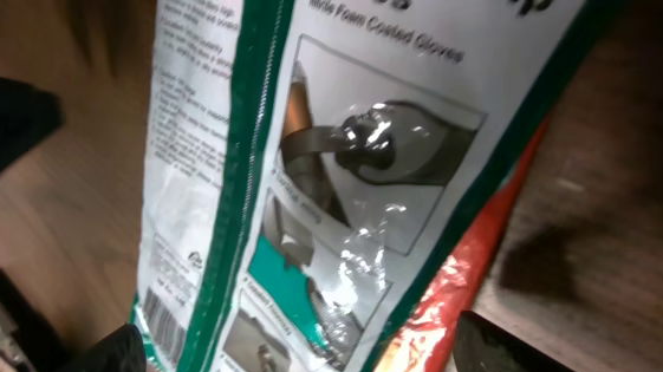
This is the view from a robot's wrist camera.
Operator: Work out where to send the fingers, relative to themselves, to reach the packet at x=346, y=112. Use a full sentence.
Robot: To touch the packet at x=346, y=112, the robot must shift its gripper 1.4 cm right, 5.4 cm up and 2.3 cm forward.
